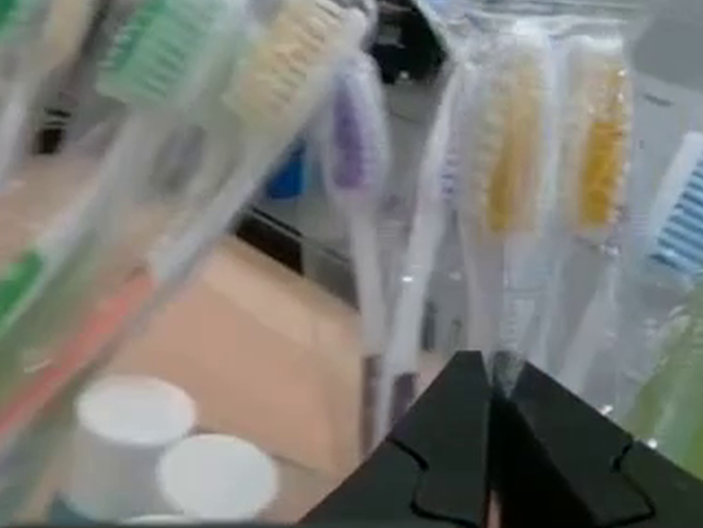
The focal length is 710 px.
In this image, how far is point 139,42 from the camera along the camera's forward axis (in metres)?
0.139

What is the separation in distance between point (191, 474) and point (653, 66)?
13.0 cm

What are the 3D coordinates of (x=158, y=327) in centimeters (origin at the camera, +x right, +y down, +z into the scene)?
(-9.4, 3.1, 35.8)

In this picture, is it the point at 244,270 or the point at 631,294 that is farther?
the point at 244,270

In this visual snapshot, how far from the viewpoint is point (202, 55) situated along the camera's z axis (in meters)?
0.141

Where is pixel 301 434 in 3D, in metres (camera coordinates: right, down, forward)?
(-0.021, 0.073, 0.306)

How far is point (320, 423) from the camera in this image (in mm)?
316

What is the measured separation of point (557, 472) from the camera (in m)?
0.067

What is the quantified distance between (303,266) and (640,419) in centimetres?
30.7

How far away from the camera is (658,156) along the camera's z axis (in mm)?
153

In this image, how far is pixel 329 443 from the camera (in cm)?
30.6

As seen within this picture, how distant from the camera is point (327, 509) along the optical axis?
0.204ft

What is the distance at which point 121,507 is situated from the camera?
0.133 meters

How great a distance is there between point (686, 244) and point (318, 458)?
187 millimetres

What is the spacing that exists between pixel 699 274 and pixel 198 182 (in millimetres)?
112

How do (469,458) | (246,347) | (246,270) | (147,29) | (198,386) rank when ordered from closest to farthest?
(469,458) → (147,29) → (198,386) → (246,347) → (246,270)

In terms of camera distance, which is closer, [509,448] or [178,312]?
[509,448]

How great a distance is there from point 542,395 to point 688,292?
86 millimetres

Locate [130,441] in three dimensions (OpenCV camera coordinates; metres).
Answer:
(-0.040, 0.032, 0.132)

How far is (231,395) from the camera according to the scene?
1.052ft

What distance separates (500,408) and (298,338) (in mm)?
299

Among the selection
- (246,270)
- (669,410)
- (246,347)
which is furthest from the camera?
(246,270)

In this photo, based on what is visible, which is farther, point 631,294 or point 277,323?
point 277,323
